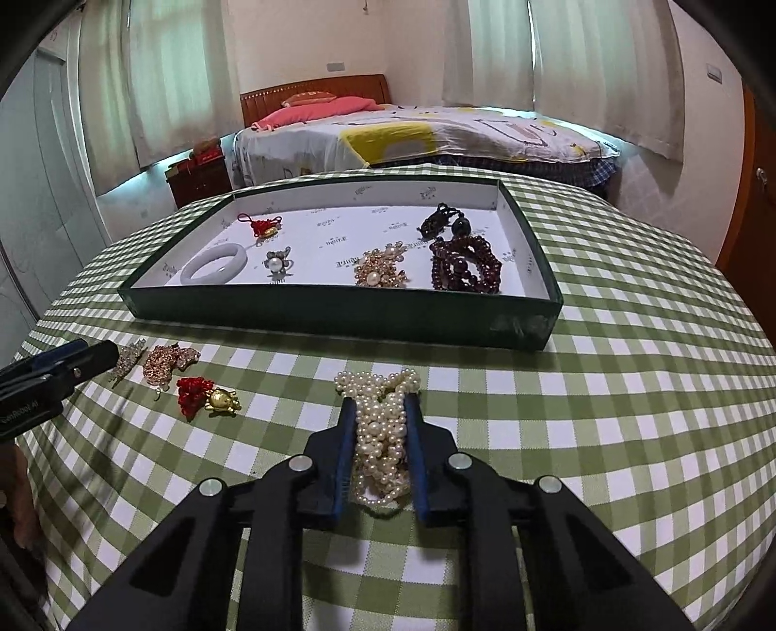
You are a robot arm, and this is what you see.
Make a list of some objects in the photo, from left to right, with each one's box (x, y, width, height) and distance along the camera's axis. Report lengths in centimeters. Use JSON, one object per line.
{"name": "silver brooch", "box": [109, 339, 37, 48], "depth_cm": 16.9}
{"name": "green jewelry box tray", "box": [118, 175, 445, 176], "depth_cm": 13.4}
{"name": "rose gold brooch", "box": [143, 343, 57, 57], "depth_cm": 16.0}
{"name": "brown wooden nightstand", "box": [165, 155, 67, 54], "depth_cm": 161.0}
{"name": "red and gold charm", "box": [177, 377, 64, 44], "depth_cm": 13.7}
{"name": "white bangle", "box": [180, 243, 67, 42], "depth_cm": 23.8}
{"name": "bed", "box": [232, 75, 387, 121], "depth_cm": 52.8}
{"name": "red and gold charm", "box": [237, 213, 45, 26], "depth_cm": 28.0}
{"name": "red pillow", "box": [251, 96, 132, 35], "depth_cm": 171.2}
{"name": "silver brooch", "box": [263, 247, 30, 27], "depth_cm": 21.5}
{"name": "red pillow", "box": [282, 91, 55, 16], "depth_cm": 168.4}
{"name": "dark red bead bracelet", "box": [429, 234, 72, 60], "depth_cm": 19.5}

